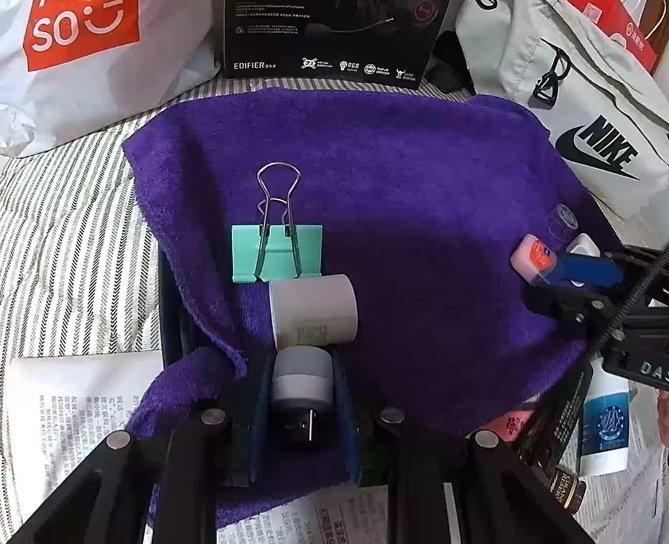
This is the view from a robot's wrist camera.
Operator: Pixel <333, 126> is how far from the camera?
Robot: Judging by eye, pixel <333, 126> is 200 mm from the camera.
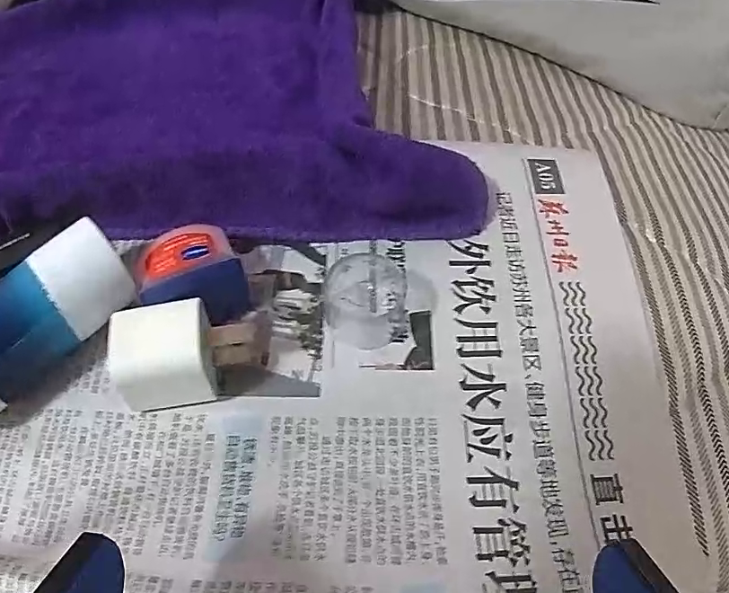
Operator: Pixel <320, 305> is how far from the camera?
Robot: Judging by eye, pixel <320, 305> is 190 mm from the camera.
